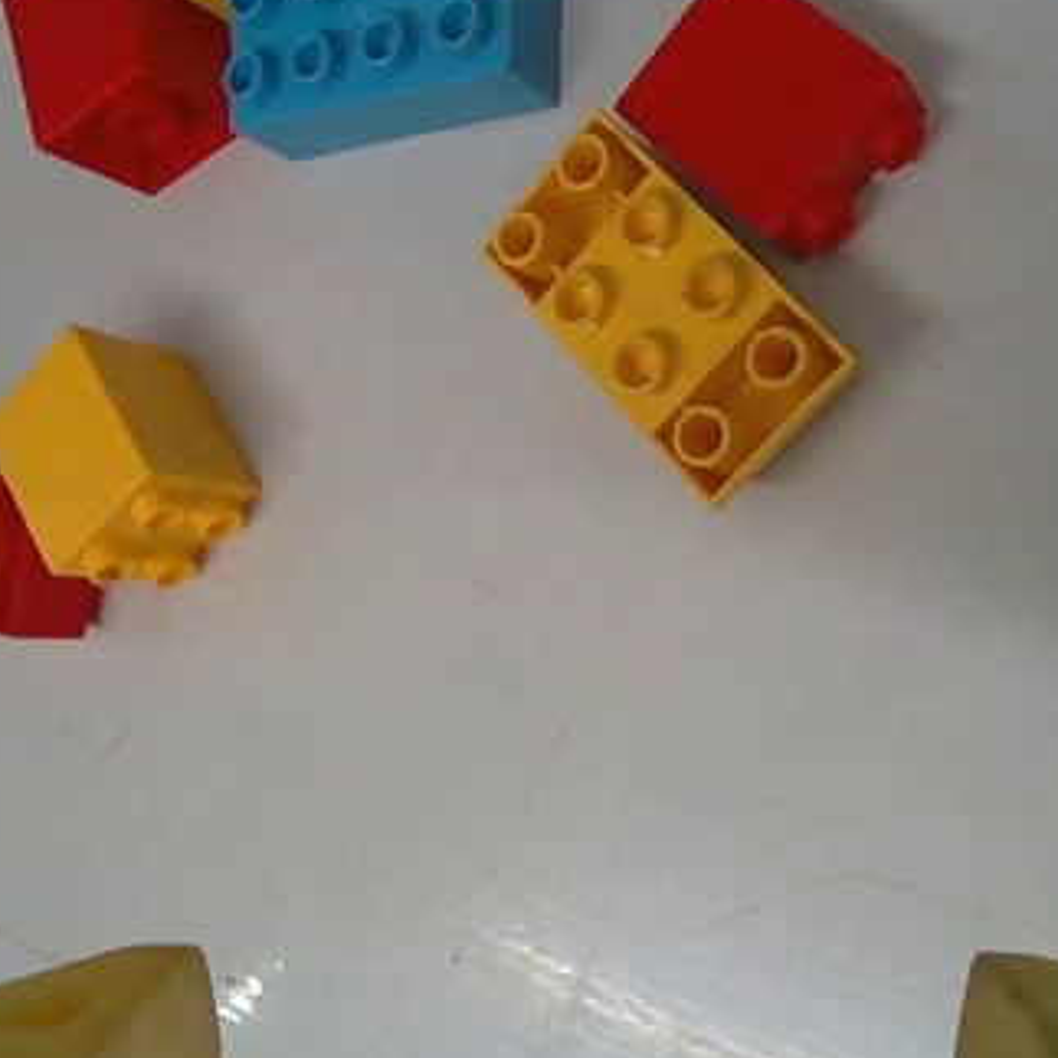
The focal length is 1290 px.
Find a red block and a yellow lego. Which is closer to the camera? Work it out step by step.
Red block: at (761, 96), depth ≈ 20.2 cm
Yellow lego: at (122, 463), depth ≈ 23.9 cm
Depths: 20.2 < 23.9
Closer to the camera: red block
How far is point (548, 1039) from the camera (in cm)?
22.6
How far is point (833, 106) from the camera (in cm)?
19.7
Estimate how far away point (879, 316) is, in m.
0.207
